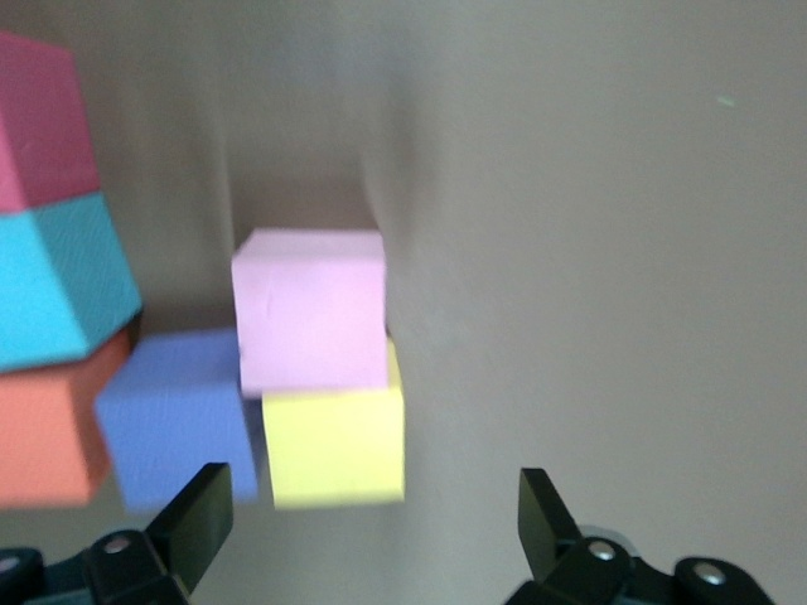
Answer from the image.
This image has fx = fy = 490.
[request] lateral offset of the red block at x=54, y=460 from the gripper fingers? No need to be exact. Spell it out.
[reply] fourteen centimetres left
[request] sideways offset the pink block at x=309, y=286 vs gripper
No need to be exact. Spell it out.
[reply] three centimetres left
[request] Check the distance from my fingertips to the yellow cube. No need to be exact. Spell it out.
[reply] six centimetres
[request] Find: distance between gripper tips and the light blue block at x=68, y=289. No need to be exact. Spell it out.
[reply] fourteen centimetres
